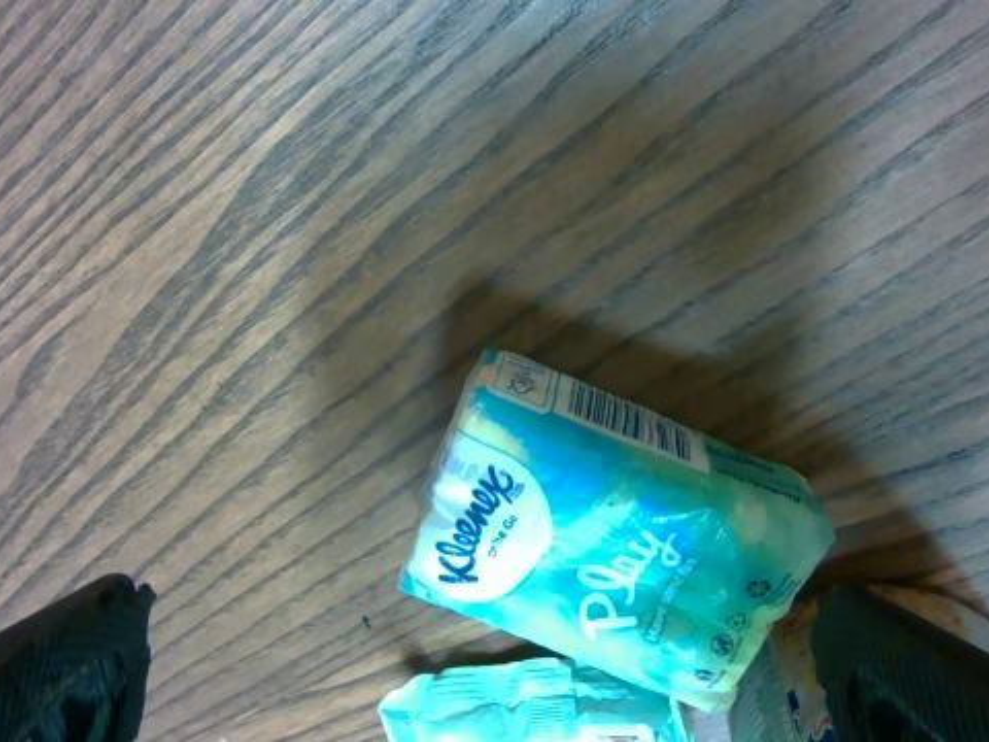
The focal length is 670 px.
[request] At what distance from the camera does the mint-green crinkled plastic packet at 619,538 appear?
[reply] about 12.7 cm
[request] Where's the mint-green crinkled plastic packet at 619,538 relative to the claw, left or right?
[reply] right
